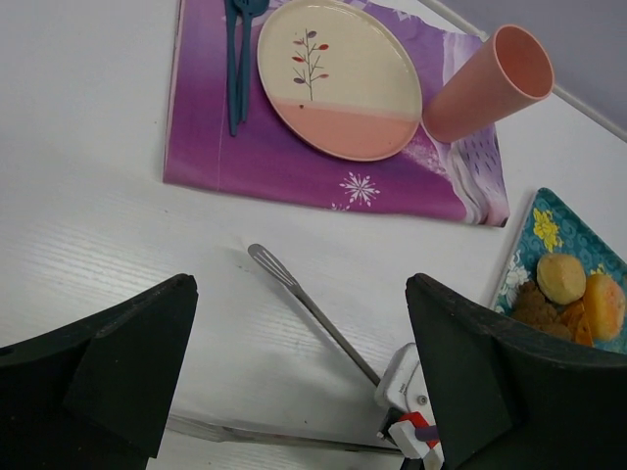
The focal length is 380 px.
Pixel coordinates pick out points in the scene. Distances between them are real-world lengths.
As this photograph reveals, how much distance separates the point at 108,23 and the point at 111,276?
23.7 centimetres

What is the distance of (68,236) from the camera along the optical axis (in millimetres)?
301

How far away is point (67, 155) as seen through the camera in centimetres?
31.4

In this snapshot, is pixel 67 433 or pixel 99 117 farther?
pixel 99 117

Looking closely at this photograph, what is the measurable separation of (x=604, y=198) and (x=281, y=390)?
23.64 inches

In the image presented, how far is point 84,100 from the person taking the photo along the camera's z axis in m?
0.329

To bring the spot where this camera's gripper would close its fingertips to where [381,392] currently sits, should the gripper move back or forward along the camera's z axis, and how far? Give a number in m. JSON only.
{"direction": "forward", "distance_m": 0.073}

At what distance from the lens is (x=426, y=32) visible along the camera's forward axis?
1.686ft

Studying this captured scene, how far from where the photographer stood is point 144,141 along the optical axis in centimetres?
34.1

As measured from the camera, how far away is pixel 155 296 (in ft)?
0.375

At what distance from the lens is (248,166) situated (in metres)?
0.367

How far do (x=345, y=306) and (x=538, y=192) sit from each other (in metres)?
0.339

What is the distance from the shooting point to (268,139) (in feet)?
1.264

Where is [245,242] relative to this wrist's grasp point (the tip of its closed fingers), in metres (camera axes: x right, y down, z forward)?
(-0.060, -0.015, 0.208)

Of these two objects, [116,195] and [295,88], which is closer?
[116,195]

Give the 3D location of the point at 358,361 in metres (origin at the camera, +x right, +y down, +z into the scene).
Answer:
(0.040, 0.116, 0.365)

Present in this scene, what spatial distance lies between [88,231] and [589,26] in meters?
0.697

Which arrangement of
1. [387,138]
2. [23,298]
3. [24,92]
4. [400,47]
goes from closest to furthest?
[23,298] → [24,92] → [387,138] → [400,47]

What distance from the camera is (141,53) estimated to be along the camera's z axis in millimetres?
359

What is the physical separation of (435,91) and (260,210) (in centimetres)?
29.1

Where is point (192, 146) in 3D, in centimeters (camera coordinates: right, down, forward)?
(-11.2, -8.5, 34.7)

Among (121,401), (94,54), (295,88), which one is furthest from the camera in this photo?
(295,88)

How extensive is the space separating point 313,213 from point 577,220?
41.0 cm

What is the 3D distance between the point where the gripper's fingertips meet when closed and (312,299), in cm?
22.4

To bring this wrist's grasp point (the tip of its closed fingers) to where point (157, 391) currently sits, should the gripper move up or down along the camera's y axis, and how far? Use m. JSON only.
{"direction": "down", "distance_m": 0.028}

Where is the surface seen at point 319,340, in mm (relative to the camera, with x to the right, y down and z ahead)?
(4, 95, 363)

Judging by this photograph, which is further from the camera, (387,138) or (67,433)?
(387,138)
